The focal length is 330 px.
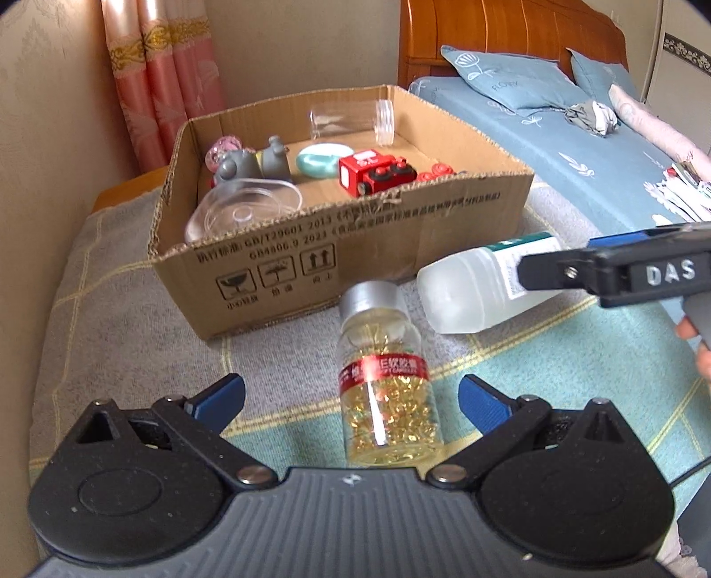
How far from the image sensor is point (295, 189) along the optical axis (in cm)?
21.6

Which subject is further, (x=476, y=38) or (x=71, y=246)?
(x=476, y=38)

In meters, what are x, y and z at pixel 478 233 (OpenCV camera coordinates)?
(0.091, -0.047, 0.223)

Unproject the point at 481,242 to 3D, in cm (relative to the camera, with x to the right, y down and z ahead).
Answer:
(9.6, -4.2, 23.3)

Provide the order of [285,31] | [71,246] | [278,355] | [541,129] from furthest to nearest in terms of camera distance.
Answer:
[285,31]
[541,129]
[71,246]
[278,355]

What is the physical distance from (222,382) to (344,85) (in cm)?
139.3

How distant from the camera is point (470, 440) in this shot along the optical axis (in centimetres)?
16.4

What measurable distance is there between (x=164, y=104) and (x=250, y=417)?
0.586 m

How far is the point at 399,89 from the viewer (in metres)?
0.335

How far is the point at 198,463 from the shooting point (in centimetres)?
6.1

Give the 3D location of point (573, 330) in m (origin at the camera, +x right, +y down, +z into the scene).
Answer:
(0.166, 0.024, 0.207)

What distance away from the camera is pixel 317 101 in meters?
0.335

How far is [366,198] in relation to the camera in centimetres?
17.0

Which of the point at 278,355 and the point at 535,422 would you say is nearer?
the point at 535,422

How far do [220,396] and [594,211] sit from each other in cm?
75.2

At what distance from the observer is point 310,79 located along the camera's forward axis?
110.7 centimetres

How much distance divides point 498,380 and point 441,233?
0.101m

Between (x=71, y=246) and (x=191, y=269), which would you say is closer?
(x=191, y=269)

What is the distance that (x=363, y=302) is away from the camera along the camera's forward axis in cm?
17.6

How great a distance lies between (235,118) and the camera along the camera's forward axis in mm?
316

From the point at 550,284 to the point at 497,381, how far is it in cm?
7.4

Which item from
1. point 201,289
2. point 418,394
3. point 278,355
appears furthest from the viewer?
point 278,355

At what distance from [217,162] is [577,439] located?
35.4cm
